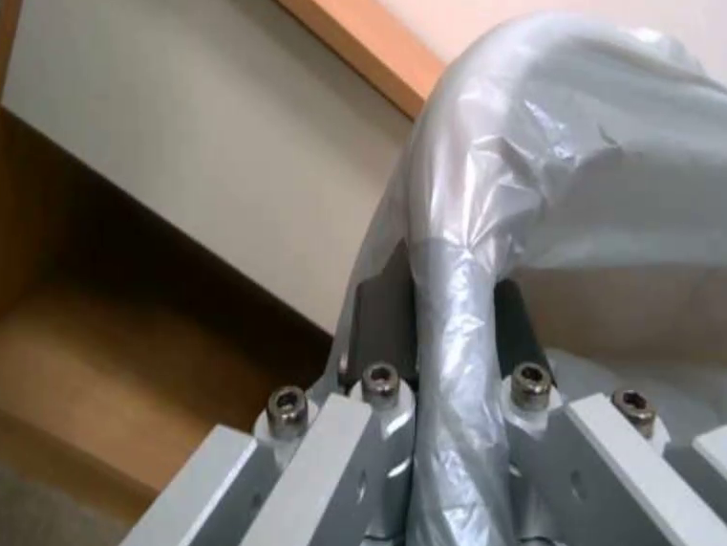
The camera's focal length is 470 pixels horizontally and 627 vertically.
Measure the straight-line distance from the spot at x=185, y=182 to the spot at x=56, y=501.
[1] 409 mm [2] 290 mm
2
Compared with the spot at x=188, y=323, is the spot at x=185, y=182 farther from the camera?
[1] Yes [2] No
2
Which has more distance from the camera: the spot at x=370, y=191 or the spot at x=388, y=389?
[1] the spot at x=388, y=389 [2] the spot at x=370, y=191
2
